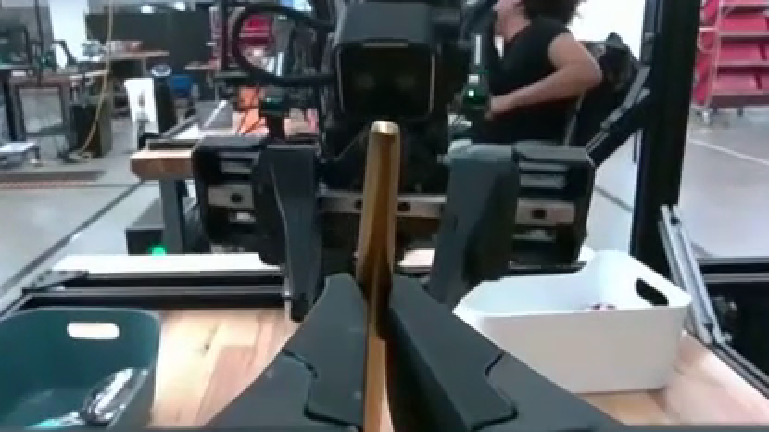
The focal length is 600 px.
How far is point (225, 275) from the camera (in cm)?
76.5
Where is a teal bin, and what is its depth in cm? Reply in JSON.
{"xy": [15, 379], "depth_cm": 51.6}
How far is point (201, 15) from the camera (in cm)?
486.5
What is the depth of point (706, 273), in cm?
70.0
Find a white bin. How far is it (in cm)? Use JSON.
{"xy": [601, 351], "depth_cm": 49.1}
